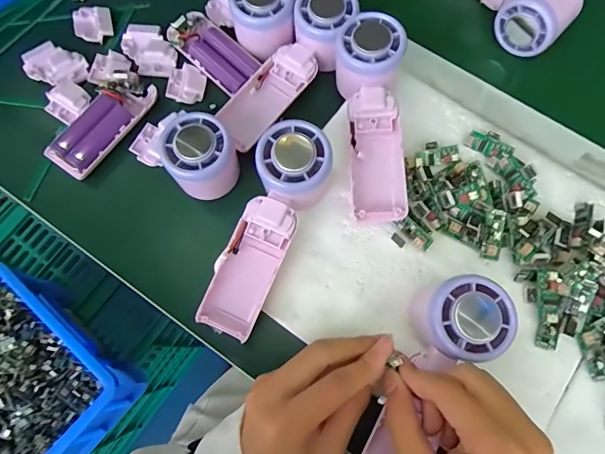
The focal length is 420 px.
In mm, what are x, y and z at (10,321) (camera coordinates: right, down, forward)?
(-381, 124, 543)

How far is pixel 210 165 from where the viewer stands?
315 millimetres

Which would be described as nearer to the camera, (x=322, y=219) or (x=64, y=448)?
(x=322, y=219)

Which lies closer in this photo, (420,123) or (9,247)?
(420,123)

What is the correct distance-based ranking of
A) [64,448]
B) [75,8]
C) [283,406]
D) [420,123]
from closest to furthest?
[283,406] → [420,123] → [75,8] → [64,448]

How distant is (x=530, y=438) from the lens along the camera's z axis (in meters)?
0.221

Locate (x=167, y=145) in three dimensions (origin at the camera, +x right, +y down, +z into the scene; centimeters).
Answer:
(-10.4, -6.3, 31.9)

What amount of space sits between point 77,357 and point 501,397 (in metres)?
0.533

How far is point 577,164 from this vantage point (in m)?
0.376

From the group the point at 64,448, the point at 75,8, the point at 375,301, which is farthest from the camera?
the point at 64,448

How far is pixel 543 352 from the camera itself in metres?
0.316

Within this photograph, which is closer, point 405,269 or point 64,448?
point 405,269

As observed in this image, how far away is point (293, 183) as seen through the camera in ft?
0.992

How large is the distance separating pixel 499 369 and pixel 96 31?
464mm

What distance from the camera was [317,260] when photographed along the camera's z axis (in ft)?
1.107

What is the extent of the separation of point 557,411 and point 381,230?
0.609ft

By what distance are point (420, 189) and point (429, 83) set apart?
11.2 cm

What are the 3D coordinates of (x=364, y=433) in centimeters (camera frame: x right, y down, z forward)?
(4.1, 13.7, 27.6)

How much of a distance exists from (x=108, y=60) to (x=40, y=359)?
0.398 metres

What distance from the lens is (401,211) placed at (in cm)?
32.2

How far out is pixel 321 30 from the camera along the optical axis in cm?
35.7

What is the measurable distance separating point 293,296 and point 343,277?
4.3cm

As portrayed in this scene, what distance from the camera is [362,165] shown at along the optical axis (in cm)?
34.1
